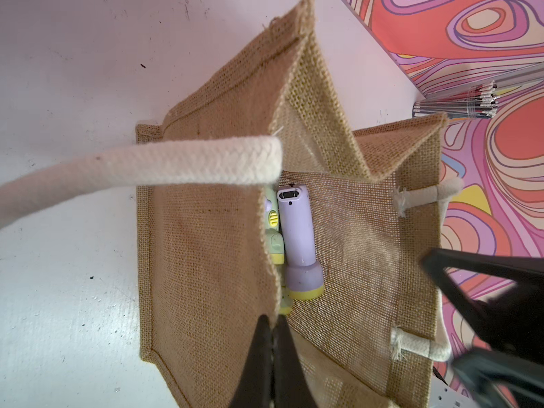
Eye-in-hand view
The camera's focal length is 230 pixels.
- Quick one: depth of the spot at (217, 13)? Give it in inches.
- 11.5 inches or so.
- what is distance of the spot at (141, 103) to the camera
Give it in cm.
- That's 24.6 centimetres.
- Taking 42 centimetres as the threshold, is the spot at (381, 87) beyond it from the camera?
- Yes.
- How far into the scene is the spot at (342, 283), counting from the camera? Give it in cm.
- That's 26.1 centimetres.
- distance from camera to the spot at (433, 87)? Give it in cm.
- Close to 73.0 centimetres.
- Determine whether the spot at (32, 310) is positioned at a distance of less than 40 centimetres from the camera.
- Yes.
